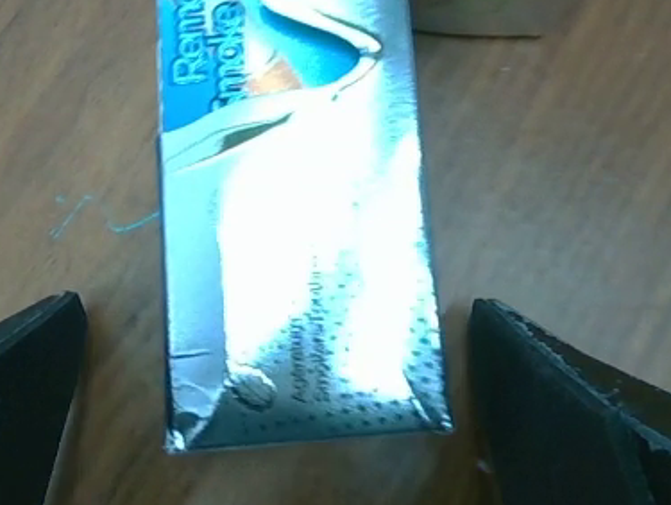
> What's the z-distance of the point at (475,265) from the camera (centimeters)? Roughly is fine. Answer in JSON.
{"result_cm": 16}
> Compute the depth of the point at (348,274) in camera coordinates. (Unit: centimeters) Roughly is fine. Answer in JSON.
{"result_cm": 12}
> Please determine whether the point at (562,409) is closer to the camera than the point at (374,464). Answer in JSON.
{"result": true}
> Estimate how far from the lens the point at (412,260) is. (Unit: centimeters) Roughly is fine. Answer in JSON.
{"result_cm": 12}
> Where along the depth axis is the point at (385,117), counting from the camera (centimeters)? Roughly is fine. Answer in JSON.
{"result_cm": 12}
